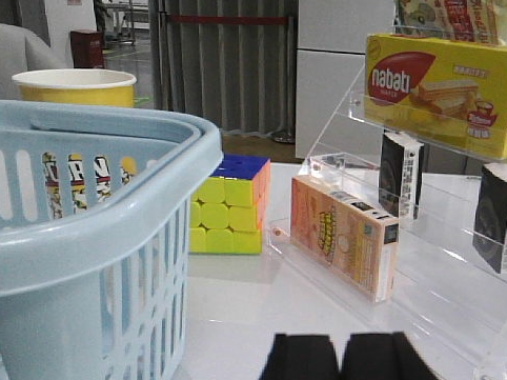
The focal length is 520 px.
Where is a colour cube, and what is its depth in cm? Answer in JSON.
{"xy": [229, 202], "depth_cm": 55.1}
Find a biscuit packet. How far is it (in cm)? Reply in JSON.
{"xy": [493, 18], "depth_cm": 47.5}
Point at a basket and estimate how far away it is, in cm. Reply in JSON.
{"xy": [94, 250], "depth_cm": 19.2}
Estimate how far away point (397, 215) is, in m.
0.502
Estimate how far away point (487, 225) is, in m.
0.417
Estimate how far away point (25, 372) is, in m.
0.213
